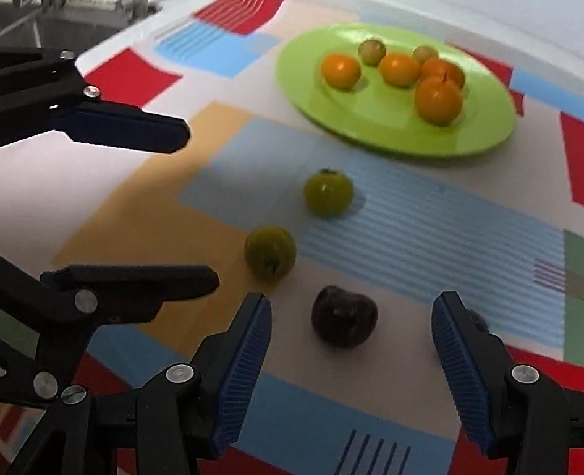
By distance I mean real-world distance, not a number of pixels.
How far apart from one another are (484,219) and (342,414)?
0.522 feet

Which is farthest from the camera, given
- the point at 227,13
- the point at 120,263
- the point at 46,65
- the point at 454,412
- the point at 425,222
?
the point at 227,13

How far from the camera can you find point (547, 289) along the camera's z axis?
0.653 ft

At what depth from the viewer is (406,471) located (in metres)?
0.143

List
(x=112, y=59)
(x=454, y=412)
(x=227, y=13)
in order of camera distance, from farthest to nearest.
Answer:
(x=227, y=13) > (x=112, y=59) > (x=454, y=412)

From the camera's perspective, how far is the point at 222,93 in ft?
0.997

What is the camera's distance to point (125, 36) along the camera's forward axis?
0.382 metres

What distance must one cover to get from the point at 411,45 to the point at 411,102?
103mm

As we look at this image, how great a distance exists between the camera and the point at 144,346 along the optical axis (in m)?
0.176

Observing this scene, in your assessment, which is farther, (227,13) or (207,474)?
(227,13)

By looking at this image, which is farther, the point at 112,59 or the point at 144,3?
the point at 144,3

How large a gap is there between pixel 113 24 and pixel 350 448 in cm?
56.5

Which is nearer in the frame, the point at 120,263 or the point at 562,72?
the point at 120,263

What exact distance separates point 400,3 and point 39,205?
418 mm

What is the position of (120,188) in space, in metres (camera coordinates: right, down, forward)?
(-0.116, -0.030, 0.236)

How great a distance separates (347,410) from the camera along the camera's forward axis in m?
0.162

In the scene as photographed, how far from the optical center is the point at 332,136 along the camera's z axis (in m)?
0.274

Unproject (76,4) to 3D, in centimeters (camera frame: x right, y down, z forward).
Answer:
(-40.3, -38.8, 50.3)

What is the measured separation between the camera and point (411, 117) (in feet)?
0.947

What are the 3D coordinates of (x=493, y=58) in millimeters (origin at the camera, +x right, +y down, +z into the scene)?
(224, -202, 352)

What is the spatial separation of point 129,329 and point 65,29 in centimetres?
57.7

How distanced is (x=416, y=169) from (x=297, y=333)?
14.8 cm

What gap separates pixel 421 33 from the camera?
0.376m
